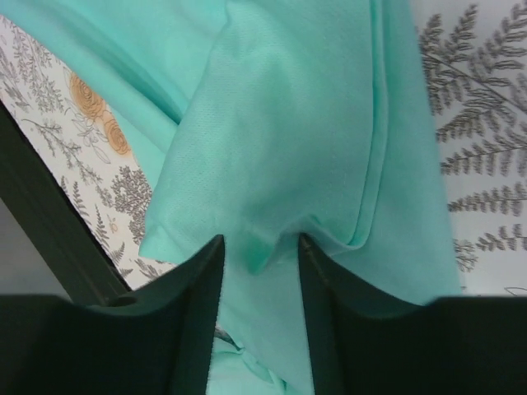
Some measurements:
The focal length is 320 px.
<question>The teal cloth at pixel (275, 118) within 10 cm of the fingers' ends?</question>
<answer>yes</answer>
